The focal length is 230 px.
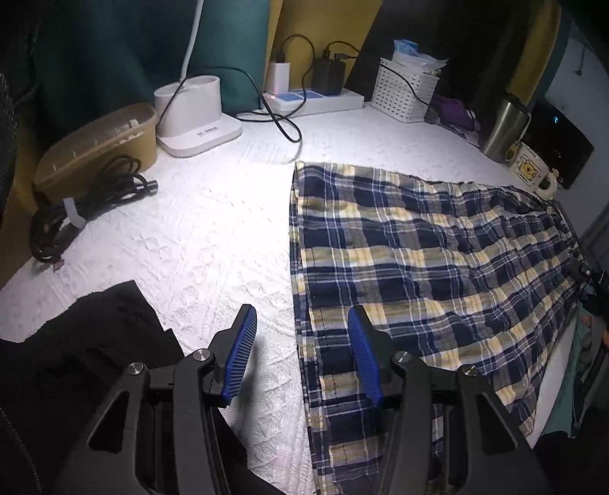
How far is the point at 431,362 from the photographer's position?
0.12m

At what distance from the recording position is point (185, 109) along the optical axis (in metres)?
0.21

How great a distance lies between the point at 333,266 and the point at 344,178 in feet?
0.27

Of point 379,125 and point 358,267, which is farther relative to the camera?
point 379,125

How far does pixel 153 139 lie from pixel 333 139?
223 mm

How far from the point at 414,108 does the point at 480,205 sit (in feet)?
0.84

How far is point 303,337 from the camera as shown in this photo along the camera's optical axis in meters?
0.13

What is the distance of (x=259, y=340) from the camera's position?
5.08 inches

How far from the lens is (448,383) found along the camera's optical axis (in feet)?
0.20

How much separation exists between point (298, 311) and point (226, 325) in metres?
0.04

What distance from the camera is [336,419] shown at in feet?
0.33

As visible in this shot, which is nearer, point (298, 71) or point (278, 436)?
point (278, 436)

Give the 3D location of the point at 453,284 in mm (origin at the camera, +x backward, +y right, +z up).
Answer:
(-156, 119, -25)

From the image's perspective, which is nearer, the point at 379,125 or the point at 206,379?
the point at 206,379

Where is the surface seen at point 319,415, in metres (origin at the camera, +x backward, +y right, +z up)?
(-0.103, 0.009, -0.087)

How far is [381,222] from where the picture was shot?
182 millimetres

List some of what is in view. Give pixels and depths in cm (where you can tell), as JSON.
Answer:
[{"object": "power strip", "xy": [316, 101], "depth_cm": 31.2}, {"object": "bear mug", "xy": [533, 171]}, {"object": "plaid pants", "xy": [419, 248], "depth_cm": 17.2}, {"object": "coiled black cable", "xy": [84, 206]}, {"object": "white textured table cover", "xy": [213, 236], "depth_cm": 16.8}, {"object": "steel tumbler", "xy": [504, 130]}]

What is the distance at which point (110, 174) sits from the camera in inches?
6.27
